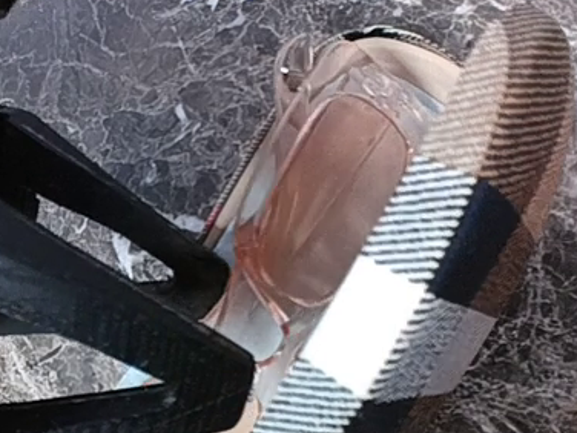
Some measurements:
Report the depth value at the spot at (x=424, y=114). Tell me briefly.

From the viewpoint of this photo, the spot at (x=424, y=114) is 0.122 metres away.

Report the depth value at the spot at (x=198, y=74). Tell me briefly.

From the viewpoint of this photo, the spot at (x=198, y=74) is 0.192 metres away.

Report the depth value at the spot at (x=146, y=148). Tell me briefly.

From the viewpoint of this photo, the spot at (x=146, y=148) is 0.196 metres away.

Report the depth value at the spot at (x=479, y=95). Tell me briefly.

From the viewpoint of this photo, the spot at (x=479, y=95) is 0.069 metres away.

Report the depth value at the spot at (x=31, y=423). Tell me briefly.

From the viewpoint of this photo, the spot at (x=31, y=423) is 0.080 metres away.

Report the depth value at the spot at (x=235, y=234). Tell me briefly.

From the viewpoint of this photo, the spot at (x=235, y=234) is 0.145 metres away.

